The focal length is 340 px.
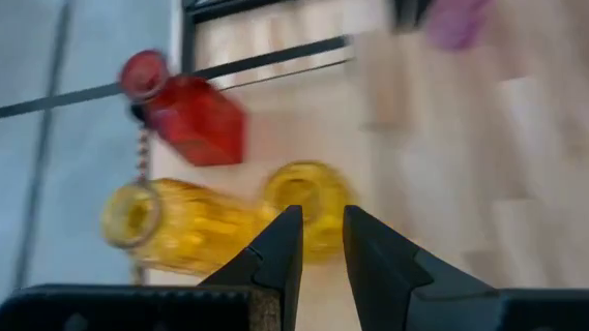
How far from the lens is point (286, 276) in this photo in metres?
0.063

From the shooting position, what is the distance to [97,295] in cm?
3.5

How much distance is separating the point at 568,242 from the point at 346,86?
28.5 cm

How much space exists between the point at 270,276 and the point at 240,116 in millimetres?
241

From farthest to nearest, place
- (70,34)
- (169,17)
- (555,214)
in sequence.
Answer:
(70,34) > (169,17) > (555,214)

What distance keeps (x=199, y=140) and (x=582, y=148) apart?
0.404m

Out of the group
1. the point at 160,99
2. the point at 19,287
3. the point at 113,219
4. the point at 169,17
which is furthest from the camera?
the point at 169,17

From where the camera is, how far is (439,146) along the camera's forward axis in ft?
1.318

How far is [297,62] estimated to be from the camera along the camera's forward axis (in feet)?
1.019

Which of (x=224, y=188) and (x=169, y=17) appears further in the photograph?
(x=169, y=17)

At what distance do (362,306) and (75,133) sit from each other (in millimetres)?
1931

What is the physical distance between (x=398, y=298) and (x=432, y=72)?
425mm

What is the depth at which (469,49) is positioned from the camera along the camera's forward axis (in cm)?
42.7

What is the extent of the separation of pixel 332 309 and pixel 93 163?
1652 millimetres

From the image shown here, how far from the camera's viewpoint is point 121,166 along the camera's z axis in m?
1.528

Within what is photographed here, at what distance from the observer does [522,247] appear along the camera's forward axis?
35.1cm

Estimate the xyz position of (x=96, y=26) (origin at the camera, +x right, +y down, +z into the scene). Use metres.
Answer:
(-1.108, -0.781, 1.859)

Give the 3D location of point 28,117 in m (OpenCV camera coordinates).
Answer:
(-1.416, -0.257, 1.771)

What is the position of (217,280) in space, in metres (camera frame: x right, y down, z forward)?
(-0.014, 0.021, 0.062)

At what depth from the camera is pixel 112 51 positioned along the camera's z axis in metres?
1.763

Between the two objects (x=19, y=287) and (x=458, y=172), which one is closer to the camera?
(x=458, y=172)

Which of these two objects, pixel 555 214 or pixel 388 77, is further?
pixel 388 77

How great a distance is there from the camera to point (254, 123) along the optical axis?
0.989 feet
